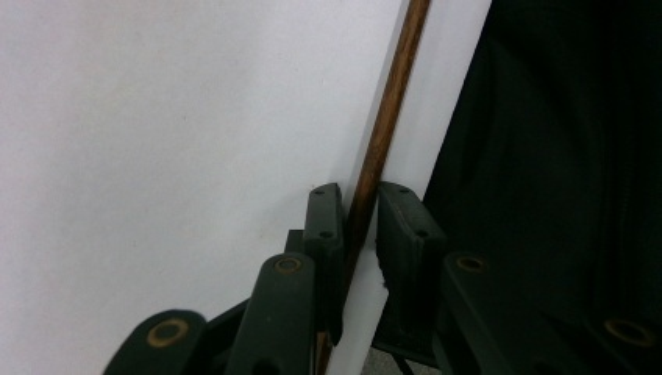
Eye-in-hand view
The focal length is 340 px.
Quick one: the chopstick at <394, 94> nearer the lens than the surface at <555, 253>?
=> yes
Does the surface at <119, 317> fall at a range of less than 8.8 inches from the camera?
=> yes
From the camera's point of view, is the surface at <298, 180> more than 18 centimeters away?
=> no
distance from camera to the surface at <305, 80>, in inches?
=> 4.1 inches
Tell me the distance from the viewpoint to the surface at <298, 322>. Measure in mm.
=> 52 millimeters
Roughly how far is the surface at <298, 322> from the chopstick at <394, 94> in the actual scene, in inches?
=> 2.9 inches
